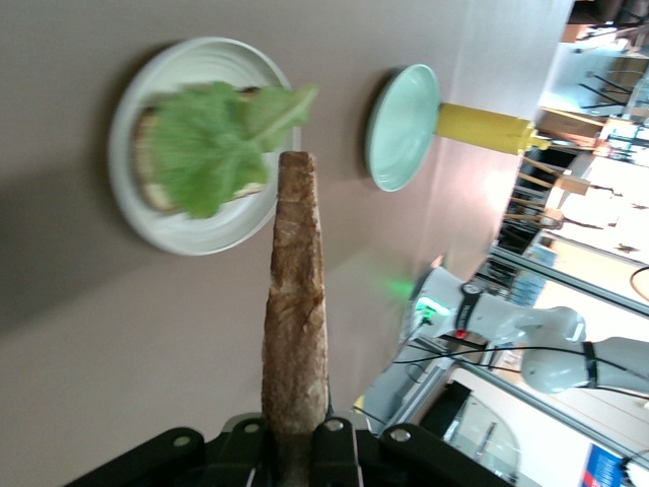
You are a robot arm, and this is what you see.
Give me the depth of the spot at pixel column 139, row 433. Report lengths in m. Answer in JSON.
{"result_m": 0.447}
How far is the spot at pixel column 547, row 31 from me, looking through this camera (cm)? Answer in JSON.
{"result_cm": 111.8}
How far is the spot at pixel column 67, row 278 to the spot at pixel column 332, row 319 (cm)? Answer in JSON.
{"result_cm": 47.4}
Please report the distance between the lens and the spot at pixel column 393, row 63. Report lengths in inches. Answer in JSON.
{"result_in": 22.5}
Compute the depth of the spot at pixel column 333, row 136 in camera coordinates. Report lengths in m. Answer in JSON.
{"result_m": 0.526}
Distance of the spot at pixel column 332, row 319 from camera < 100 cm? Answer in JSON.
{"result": true}
